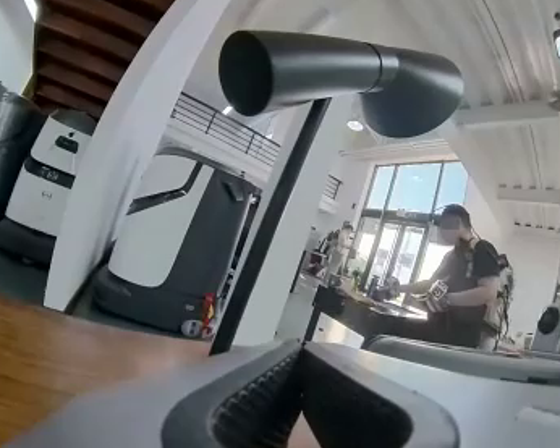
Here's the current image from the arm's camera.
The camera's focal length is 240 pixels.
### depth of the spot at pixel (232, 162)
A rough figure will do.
The depth is 630cm.

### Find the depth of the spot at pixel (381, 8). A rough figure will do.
That's 129cm.

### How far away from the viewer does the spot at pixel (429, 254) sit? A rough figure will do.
The camera is 538cm from the spot at pixel (429, 254).

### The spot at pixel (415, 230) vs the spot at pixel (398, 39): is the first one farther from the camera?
yes

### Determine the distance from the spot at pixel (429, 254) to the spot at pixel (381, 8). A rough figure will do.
557cm

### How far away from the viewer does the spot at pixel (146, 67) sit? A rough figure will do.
92cm, roughly.

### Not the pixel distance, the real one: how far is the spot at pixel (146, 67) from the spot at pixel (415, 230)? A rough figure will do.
646cm

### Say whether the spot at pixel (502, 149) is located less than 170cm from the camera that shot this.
no

